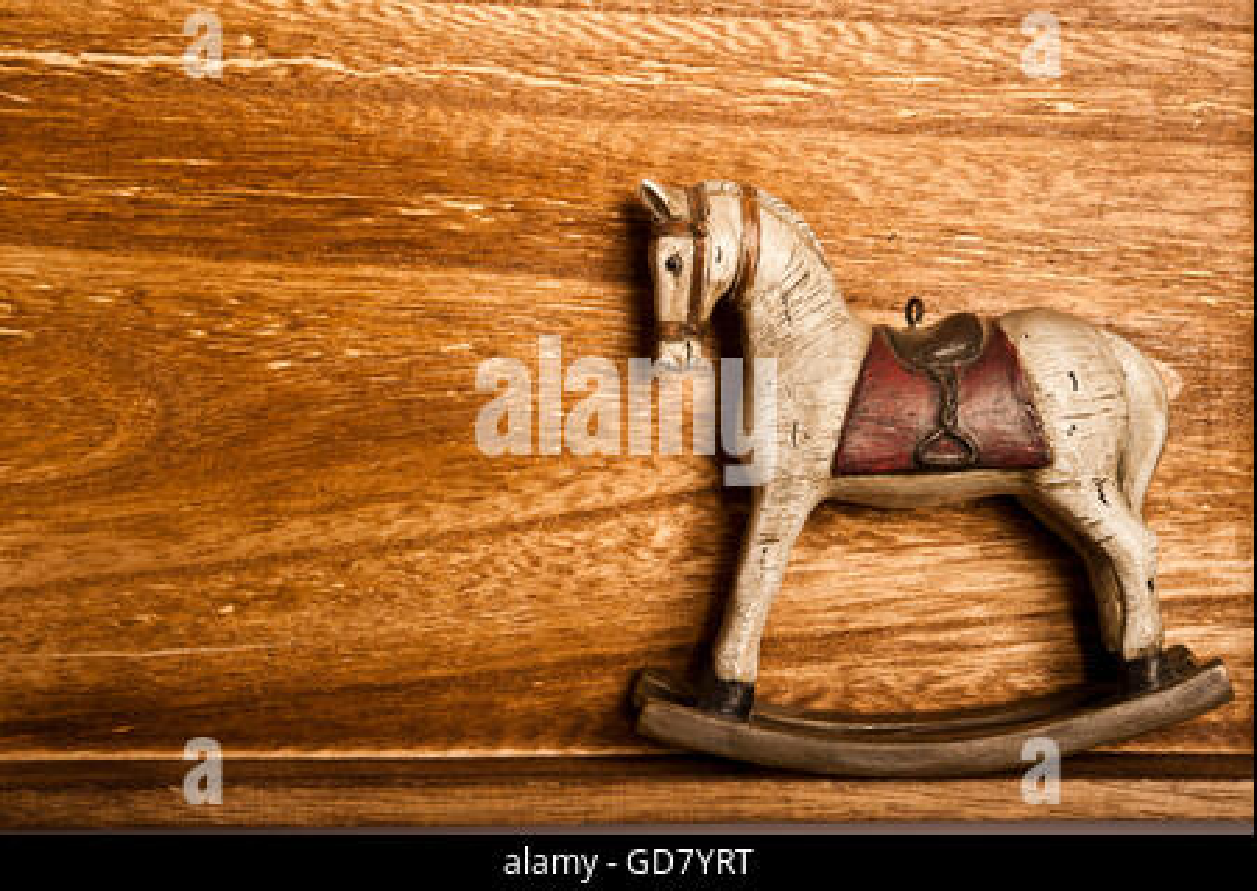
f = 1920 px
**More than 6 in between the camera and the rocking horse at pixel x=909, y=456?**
yes

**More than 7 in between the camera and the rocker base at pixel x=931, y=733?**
yes

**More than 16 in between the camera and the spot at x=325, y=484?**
no

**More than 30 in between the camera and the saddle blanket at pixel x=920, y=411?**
no

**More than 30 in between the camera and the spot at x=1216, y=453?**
no

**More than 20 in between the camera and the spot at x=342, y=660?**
no

